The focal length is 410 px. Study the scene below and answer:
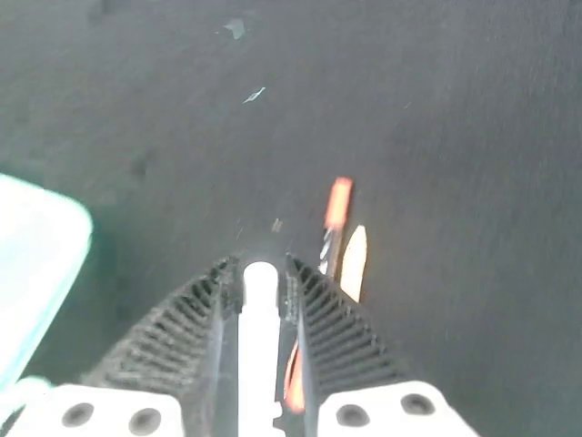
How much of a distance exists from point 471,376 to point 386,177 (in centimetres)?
13.6

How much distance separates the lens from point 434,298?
0.246 metres

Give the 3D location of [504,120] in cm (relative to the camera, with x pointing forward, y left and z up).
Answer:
(22.8, -12.0, 5.0)

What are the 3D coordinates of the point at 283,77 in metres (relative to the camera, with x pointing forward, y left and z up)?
(0.221, 0.001, 0.072)

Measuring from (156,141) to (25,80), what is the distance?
0.074m

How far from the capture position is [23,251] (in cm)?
22.6

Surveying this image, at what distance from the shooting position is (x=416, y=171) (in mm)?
232

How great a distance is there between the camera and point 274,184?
23.1 cm

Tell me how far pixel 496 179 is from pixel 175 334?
20.6cm

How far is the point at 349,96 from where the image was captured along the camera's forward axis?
22.4 centimetres

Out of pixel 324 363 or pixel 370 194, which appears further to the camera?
pixel 370 194

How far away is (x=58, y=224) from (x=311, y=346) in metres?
0.187

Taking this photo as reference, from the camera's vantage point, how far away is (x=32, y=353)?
0.809ft

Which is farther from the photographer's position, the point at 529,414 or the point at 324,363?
the point at 529,414

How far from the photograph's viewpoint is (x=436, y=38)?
8.66 inches

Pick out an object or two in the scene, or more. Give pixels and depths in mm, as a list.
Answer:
- slim white pen (259,337): 132 mm
- orange pencil (336,203): 232 mm

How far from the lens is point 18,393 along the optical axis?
9.53 inches
